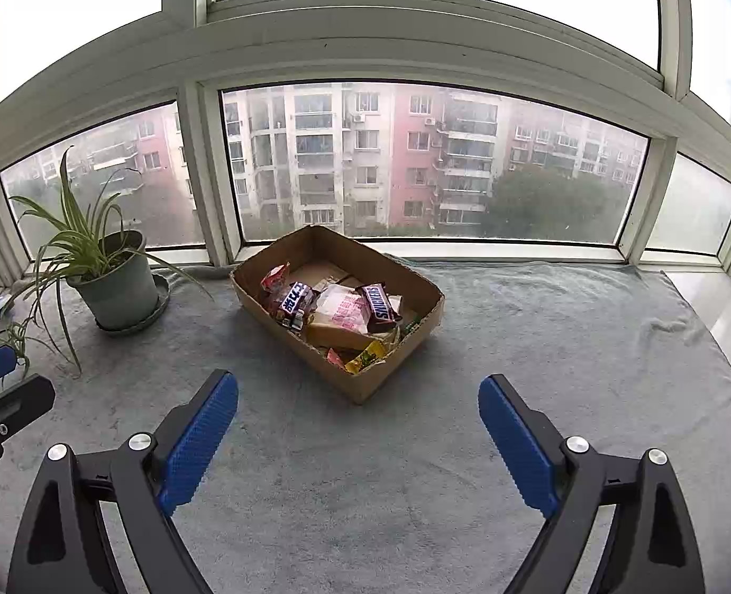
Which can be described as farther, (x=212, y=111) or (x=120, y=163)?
(x=120, y=163)

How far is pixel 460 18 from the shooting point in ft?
0.962

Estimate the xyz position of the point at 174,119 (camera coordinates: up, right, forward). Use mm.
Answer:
(289, -310, 413)

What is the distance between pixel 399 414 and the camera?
342mm

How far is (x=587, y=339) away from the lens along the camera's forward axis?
41.9 centimetres

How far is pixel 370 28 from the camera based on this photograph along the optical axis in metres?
0.306

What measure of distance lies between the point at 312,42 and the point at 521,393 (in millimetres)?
505

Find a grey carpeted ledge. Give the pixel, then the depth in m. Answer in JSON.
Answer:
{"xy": [539, 333], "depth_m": 0.434}

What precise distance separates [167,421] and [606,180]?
0.744 metres

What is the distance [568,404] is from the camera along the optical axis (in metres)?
0.337

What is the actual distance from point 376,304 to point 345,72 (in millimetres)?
317

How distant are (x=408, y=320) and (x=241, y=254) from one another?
321mm

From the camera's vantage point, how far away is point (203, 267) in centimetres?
52.6

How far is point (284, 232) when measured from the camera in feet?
1.863

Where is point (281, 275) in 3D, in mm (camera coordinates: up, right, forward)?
(30, -115, 441)

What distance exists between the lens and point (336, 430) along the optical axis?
1.070 ft

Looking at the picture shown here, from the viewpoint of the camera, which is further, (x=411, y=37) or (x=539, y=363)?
(x=539, y=363)

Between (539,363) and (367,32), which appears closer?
(367,32)
